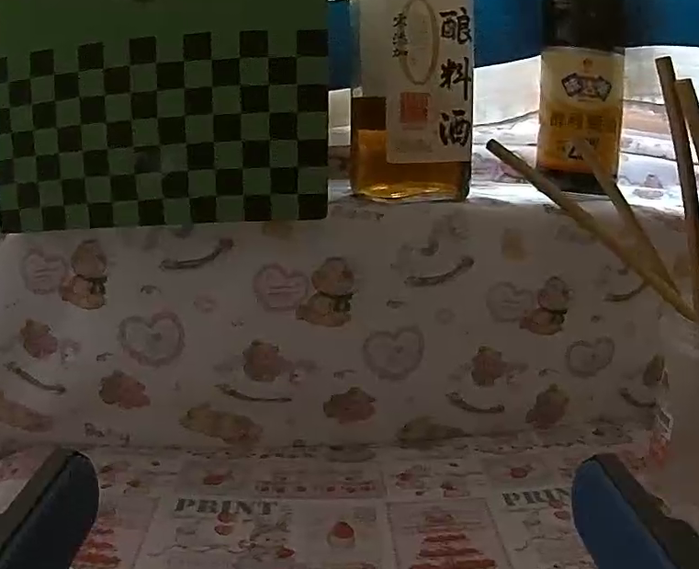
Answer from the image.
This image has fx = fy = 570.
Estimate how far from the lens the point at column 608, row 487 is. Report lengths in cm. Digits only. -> 9.0
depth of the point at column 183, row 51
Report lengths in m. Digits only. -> 0.238
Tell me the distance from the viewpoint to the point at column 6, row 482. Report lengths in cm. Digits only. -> 27.5
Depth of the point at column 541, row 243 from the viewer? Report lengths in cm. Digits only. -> 31.3
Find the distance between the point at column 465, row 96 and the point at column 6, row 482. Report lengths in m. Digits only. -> 0.352
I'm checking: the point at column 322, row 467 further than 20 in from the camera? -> No.
